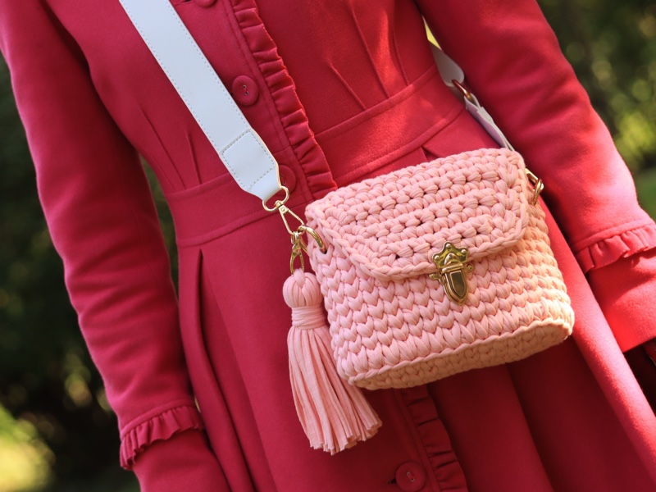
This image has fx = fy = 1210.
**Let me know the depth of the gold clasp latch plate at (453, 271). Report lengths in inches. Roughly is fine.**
~37 in.

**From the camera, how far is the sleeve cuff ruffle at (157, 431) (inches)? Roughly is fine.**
~42 in.

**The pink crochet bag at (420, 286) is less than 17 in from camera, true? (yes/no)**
No.

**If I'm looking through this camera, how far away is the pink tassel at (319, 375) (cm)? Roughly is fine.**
~98 cm.

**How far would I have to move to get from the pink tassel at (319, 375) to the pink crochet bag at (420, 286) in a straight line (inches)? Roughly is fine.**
~5 in.

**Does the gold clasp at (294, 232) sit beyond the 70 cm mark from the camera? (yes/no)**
Yes.

